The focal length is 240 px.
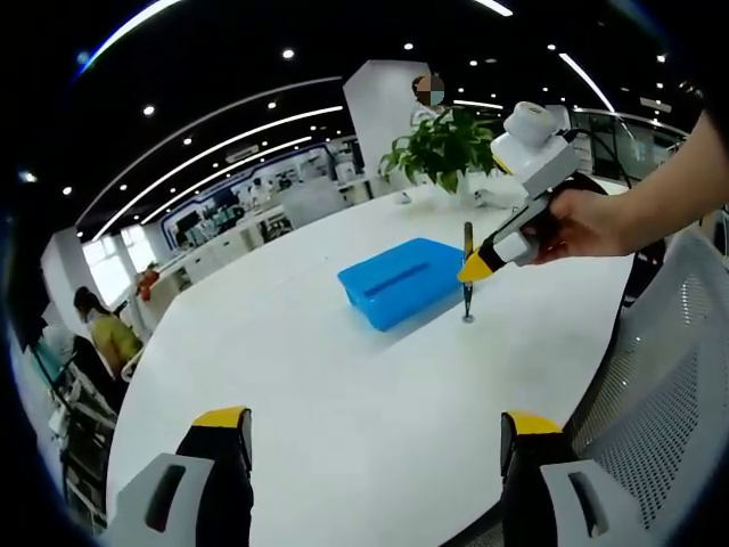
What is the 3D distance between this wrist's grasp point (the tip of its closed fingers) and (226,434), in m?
0.079

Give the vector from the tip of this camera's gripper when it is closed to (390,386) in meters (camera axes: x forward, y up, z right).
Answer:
(0.127, -0.040, 0.009)

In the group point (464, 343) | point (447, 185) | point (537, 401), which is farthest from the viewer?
point (447, 185)

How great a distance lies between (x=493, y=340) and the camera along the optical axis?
0.255 metres

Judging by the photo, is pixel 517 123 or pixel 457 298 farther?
pixel 457 298

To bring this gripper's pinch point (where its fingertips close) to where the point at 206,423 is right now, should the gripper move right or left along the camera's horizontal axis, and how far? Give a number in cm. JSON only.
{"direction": "left", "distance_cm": 7.3}

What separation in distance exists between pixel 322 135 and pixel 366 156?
1.813 metres

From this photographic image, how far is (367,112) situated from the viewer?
8.885 ft

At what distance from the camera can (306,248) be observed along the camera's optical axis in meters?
0.736

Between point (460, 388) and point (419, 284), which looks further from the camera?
point (419, 284)

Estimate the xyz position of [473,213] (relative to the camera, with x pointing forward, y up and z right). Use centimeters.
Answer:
(64.1, 23.9, 28.0)

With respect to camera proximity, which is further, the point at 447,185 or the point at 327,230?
the point at 327,230

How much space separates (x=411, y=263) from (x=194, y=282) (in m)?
2.696

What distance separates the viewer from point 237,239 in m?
2.262

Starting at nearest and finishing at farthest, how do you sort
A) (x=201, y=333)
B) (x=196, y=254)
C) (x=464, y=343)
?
(x=464, y=343)
(x=201, y=333)
(x=196, y=254)

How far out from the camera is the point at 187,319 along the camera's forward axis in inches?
22.22

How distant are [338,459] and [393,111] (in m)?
3.407

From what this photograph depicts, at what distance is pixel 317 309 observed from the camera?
1.355 feet

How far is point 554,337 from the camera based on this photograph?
0.224m

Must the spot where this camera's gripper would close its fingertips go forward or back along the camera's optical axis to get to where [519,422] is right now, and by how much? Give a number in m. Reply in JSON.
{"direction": "back", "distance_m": 0.034}

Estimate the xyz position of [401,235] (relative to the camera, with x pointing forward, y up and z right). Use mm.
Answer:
(615, 156, 60)

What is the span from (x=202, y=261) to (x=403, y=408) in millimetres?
2771

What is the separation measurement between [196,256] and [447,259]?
268.0 cm

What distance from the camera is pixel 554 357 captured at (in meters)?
0.204

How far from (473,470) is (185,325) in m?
0.753

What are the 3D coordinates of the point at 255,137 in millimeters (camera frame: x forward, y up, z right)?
(3796, 3347, -2610)

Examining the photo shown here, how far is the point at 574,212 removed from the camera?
14.8cm
